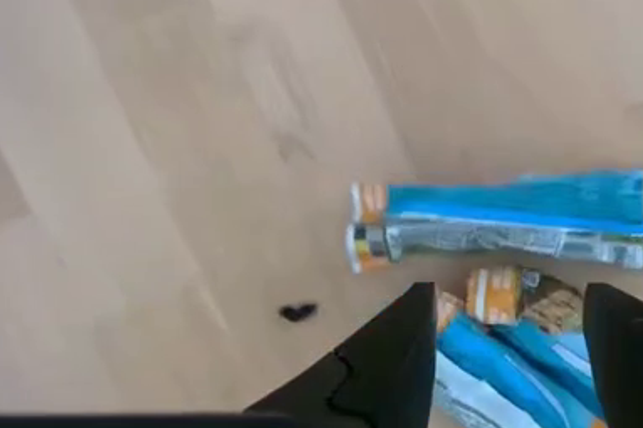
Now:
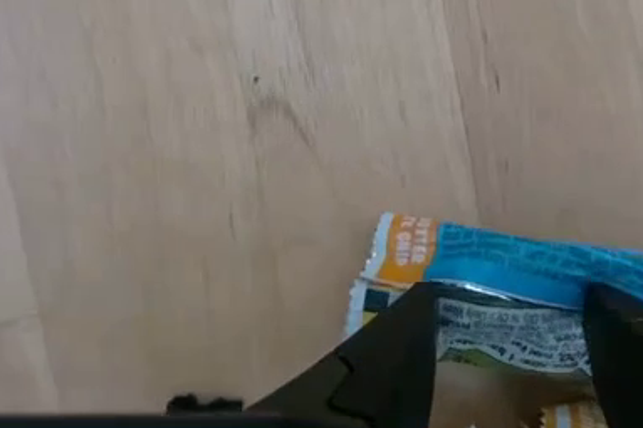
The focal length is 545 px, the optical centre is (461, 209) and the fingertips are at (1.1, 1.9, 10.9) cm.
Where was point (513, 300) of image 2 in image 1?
[439, 218]
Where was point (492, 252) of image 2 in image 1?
[423, 196]
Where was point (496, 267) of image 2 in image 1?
[426, 203]
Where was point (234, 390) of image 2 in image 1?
[309, 297]
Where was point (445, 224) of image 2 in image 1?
[390, 186]
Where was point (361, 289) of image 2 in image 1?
[351, 228]
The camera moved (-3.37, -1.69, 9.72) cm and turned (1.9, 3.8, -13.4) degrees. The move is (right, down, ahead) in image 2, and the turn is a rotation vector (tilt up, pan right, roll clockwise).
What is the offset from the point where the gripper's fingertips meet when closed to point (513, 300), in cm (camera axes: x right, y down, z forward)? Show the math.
In image 1: (439, 218)
Lens distortion: small
Without the rotation = (439, 218) rotated by (-1.9, -3.8, 13.4) degrees = (399, 226)
Parallax in x = 399 - 513 = -114 px
Pixels from centre = 399 - 461 = -62 px
Depth = (focal length * move right - pixels from centre * move ahead) / parallax = (545 * (-3.37) - (-62) * 9.72) / (-114) = (-1836.65 - (-602.64)) / (-114) = -1234.01 / (-114) = 10.8 cm
Right of the camera = (x - centre x) * depth / focal length = (513 - 461) * 10.8 / 545 = 1.0 cm
Down from the camera = (y - centre y) * depth / focal length = (300 - 209) * 10.8 / 545 = 1.8 cm
From the fingertips = (right, down, depth) - fingertips = (1.0, 1.8, 10.8) - (1.1, 1.9, 10.9) = (-0.1, -0.1, -0.1) cm
Between the fingers? yes
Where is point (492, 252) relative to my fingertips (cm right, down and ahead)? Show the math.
In image 1: (423, 196)
Lens distortion: small
Without the rotation = (423, 196) rotated by (-1.9, -3.8, 13.4) degrees = (389, 201)
Parallax in x = 389 - 492 = -103 px
Pixels from centre = 389 - 461 = -72 px
Depth = (focal length * move right - pixels from centre * move ahead) / parallax = (545 * (-3.37) - (-72) * 9.72) / (-103) = (-1836.65 - (-699.84)) / (-103) = -1136.81 / (-103) = 11.0 cm
Right of the camera = (x - centre x) * depth / focal length = (492 - 461) * 11.0 / 545 = 0.6 cm
Down from the camera = (y - centre y) * depth / focal length = (252 - 209) * 11.0 / 545 = 0.9 cm
From the fingertips = (right, down, depth) - fingertips = (0.6, 0.9, 11.0) - (1.1, 1.9, 10.9) = (-0.5, -1.0, 0.1) cm
Between the fingers? maybe
